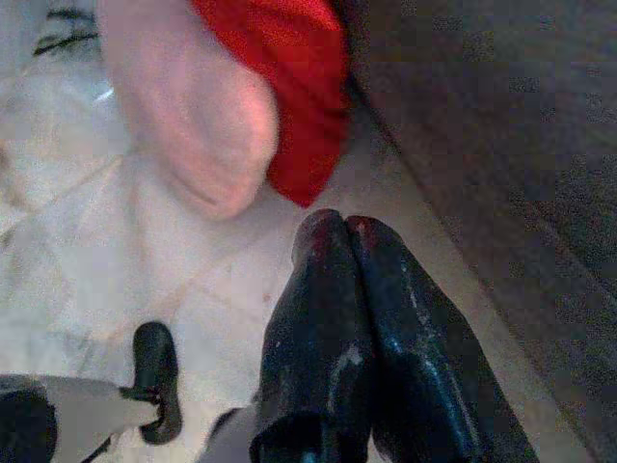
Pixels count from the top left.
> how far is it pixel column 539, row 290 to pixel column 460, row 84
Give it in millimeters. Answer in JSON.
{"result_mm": 187}
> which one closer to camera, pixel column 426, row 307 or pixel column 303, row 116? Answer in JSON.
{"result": "pixel column 426, row 307"}
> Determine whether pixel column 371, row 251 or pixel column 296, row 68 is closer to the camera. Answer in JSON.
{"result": "pixel column 371, row 251"}
